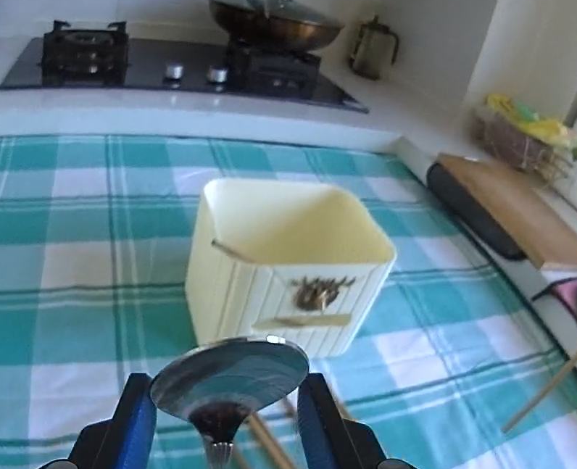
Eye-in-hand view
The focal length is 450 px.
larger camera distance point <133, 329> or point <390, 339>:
Point <390, 339>
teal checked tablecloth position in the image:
<11, 299>
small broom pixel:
Not in frame
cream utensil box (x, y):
<285, 271>
